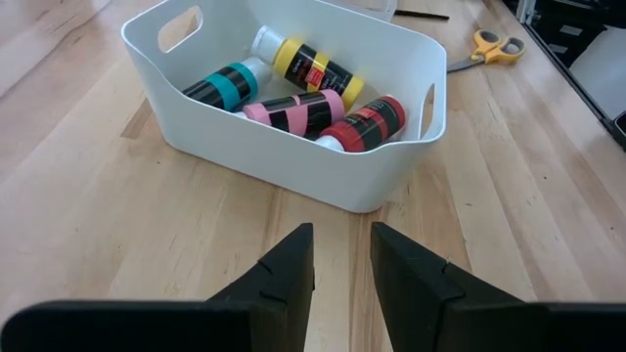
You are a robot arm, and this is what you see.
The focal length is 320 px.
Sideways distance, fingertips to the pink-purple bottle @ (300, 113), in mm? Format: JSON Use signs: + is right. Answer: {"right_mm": -21}
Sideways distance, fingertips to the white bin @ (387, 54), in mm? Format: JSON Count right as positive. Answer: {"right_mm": 49}
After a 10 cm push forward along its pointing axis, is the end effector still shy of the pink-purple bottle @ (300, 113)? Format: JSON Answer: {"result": true}
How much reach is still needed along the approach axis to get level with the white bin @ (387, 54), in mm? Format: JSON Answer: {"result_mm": 185}
